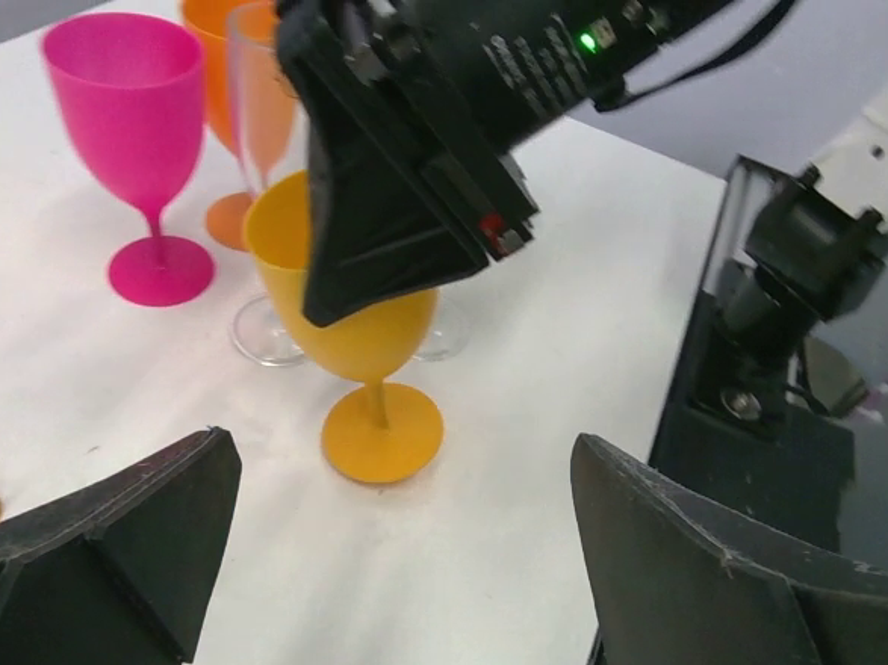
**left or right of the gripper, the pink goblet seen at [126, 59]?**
Left

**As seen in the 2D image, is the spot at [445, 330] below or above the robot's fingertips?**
Above

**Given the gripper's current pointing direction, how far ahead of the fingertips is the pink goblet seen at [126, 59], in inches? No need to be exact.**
12 inches

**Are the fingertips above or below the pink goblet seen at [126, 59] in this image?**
Below

